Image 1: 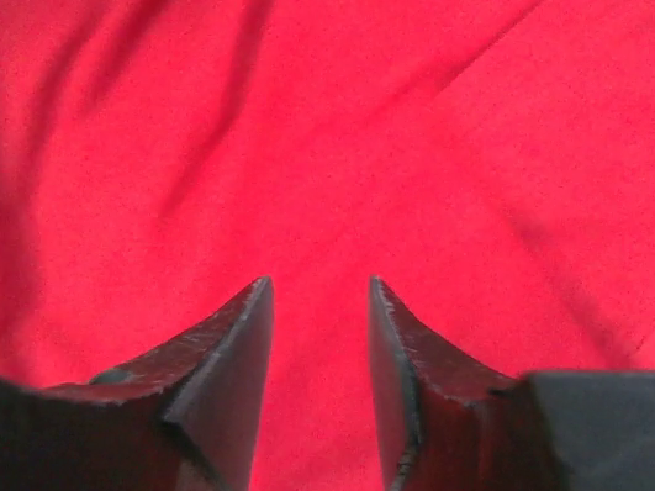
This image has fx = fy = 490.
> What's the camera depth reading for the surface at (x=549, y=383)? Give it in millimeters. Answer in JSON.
{"estimate_mm": 33}
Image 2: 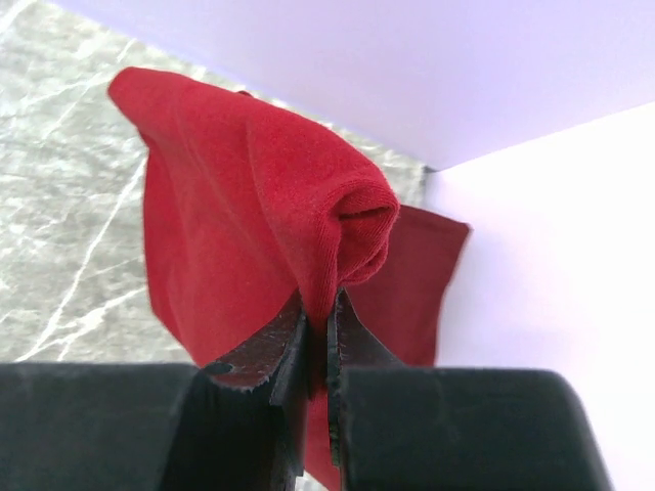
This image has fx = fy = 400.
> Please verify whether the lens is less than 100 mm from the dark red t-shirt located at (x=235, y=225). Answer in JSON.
{"estimate": false}
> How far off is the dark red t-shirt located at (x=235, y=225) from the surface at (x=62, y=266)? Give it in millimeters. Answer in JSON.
{"estimate_mm": 272}
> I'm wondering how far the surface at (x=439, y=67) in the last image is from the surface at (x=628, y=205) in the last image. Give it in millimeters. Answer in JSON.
{"estimate_mm": 223}
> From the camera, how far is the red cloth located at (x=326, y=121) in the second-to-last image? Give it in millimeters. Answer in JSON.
{"estimate_mm": 244}
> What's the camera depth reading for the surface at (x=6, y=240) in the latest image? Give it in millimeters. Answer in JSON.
{"estimate_mm": 329}
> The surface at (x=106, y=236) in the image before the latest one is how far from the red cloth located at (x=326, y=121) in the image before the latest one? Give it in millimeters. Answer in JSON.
{"estimate_mm": 131}
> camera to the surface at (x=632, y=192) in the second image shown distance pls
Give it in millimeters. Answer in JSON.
{"estimate_mm": 379}
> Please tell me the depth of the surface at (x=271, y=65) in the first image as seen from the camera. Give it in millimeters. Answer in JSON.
{"estimate_mm": 238}
